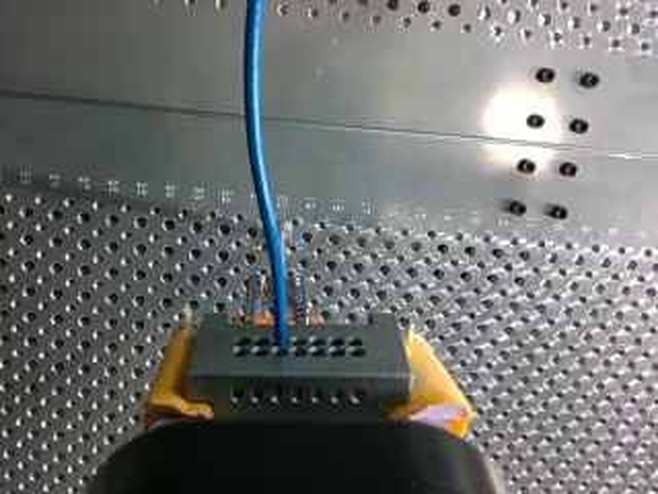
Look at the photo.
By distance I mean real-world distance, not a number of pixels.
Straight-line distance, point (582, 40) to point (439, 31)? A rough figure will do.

95 mm.

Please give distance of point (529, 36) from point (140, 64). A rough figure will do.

256 mm.

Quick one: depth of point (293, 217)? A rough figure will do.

443 mm.

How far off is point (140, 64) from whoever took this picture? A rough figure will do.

407 mm.

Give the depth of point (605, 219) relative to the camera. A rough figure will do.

461 mm.

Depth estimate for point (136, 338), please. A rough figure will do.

460 mm.

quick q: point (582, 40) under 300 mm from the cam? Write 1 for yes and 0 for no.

0

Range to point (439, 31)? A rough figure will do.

416 mm.

